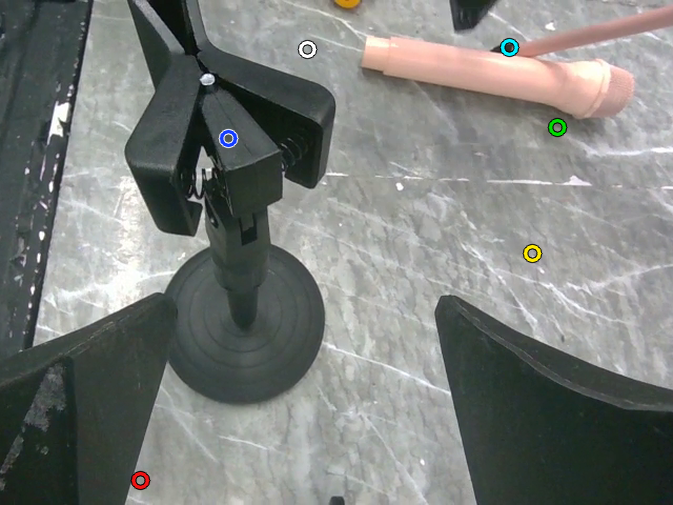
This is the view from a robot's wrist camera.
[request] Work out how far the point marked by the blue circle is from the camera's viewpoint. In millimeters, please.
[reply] 105
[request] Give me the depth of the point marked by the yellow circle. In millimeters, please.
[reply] 370
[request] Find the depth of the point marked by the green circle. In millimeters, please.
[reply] 421
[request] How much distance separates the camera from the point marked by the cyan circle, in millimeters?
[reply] 412
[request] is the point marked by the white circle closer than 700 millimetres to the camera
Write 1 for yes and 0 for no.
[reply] 1
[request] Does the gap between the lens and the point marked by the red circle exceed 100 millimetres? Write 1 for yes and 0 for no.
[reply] 1
